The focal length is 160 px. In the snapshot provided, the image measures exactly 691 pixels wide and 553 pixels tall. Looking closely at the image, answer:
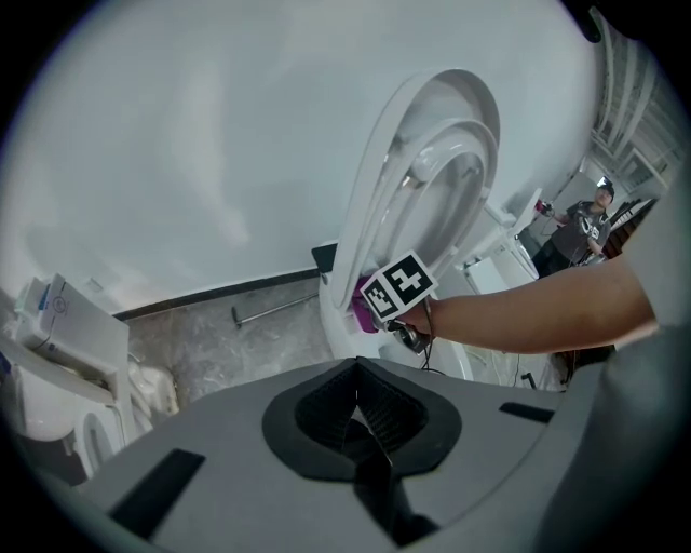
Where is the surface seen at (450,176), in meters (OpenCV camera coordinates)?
(0.232, -0.234, 0.318)

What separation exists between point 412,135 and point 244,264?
32.10 inches

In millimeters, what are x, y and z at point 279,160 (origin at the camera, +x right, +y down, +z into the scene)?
(-226, -358, 421)

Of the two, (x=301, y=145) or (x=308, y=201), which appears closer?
(x=301, y=145)

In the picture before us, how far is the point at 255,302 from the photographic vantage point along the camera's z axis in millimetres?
852

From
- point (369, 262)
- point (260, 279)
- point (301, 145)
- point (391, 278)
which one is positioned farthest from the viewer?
point (260, 279)

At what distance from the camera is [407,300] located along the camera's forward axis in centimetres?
20.7

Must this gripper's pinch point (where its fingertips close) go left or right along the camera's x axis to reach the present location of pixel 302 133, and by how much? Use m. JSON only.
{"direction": "left", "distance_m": 0.153}

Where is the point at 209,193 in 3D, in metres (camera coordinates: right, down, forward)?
(-0.459, -0.264, 0.397)

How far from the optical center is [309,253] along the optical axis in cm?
84.5

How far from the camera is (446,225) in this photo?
0.47 m

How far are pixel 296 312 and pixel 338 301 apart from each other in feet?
1.87

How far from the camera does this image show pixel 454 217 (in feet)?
1.45

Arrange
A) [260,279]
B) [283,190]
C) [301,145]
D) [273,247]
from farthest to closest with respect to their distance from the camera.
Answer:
[260,279]
[273,247]
[283,190]
[301,145]

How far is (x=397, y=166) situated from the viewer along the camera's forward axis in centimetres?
20.0

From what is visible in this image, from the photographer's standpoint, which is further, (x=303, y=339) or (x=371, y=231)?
(x=303, y=339)

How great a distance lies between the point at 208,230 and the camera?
1.614 ft

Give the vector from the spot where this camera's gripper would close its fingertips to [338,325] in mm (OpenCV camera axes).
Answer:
(-49, 98, 370)

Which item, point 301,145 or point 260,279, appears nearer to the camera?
point 301,145

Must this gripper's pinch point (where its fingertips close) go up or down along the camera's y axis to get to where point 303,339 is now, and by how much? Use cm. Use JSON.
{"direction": "down", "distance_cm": 28.5}

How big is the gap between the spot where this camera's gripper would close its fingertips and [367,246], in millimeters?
200

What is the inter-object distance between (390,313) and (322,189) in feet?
1.77

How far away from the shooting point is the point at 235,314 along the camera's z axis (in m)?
0.78

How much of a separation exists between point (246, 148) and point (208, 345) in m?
0.90

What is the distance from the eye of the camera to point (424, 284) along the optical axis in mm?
211

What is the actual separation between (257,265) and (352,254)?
656 millimetres

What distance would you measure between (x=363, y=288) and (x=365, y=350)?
0.728ft
